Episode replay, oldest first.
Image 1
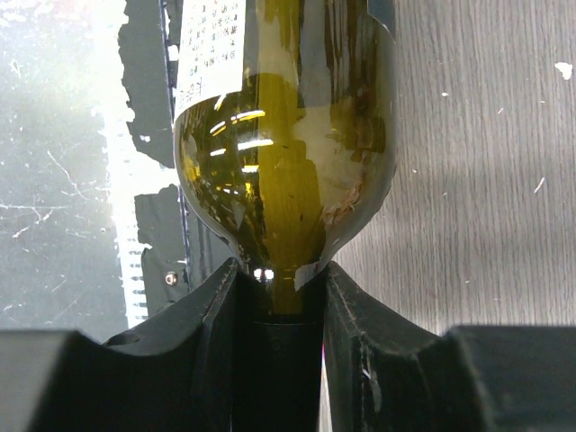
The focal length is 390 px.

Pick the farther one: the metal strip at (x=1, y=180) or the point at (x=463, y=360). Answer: the metal strip at (x=1, y=180)
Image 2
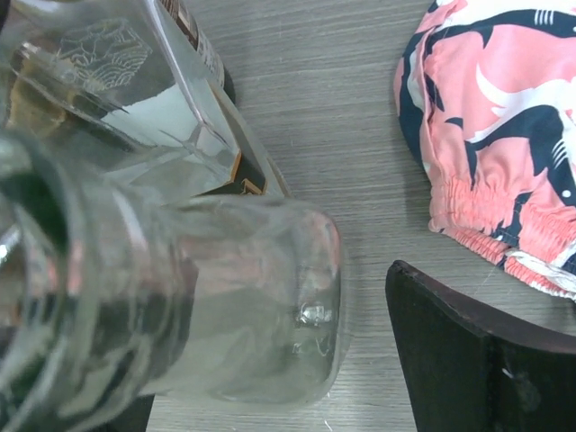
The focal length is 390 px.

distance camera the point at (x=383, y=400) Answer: 25.6 cm
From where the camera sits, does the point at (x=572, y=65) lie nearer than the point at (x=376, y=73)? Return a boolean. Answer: true
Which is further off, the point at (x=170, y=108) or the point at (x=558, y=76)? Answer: the point at (x=558, y=76)
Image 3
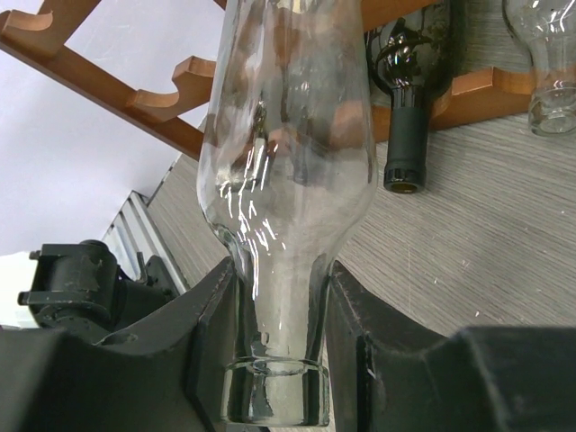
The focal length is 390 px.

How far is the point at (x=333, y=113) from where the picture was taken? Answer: 12.8 cm
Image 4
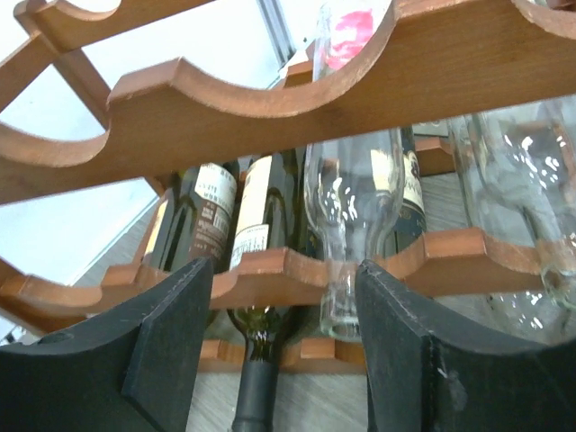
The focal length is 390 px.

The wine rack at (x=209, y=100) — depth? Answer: 13.0 cm
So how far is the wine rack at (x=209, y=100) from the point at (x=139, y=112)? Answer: 2.6 cm
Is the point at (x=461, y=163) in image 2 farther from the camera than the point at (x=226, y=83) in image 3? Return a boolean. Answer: true
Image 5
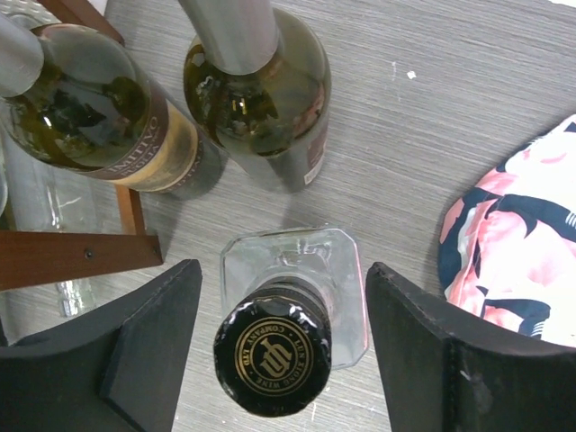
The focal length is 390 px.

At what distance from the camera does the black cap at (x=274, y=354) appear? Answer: 8.9 cm
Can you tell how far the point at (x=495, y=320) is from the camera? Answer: 30.6 cm
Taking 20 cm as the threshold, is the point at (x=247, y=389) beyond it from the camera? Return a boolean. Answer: false
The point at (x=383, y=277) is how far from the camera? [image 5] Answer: 12.2 cm
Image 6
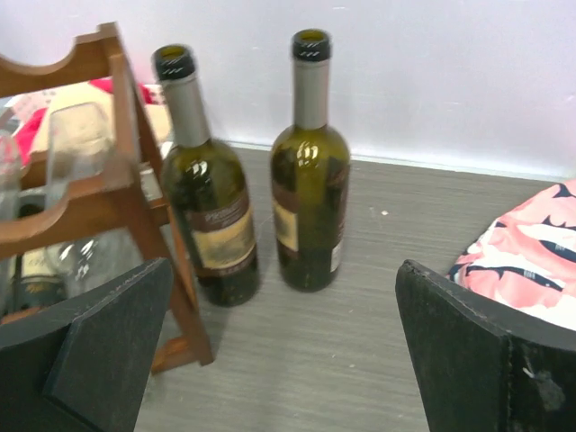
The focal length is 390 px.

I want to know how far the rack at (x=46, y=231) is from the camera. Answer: 22.7 cm
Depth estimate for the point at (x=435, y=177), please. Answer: 59.1 cm
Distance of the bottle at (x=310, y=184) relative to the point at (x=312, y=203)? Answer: 2.1 cm
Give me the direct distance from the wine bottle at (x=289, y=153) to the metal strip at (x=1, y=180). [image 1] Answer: 38.0 cm
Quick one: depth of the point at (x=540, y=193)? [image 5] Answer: 33.0 cm
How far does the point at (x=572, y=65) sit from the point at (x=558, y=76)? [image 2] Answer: 1.0 cm
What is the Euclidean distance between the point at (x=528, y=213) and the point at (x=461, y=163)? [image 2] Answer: 5.5 cm
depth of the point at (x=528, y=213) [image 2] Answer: 23.0 cm
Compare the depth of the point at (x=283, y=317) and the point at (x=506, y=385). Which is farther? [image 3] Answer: the point at (x=283, y=317)
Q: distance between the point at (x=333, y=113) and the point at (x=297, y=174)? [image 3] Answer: 2.5 cm
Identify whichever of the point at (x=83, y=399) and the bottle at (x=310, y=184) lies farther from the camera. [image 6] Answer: the bottle at (x=310, y=184)
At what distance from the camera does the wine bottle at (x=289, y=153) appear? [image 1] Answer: 10.2 cm
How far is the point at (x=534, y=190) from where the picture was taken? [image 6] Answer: 56.8 cm
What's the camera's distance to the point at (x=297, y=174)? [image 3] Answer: 11.9 cm
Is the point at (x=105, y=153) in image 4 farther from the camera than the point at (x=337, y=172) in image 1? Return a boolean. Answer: true
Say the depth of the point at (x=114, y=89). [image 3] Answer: 38.2 cm
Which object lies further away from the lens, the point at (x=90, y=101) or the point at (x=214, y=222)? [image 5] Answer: the point at (x=214, y=222)
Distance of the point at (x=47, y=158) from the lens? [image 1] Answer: 34.6 cm
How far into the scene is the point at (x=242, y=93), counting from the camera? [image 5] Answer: 16.4 cm
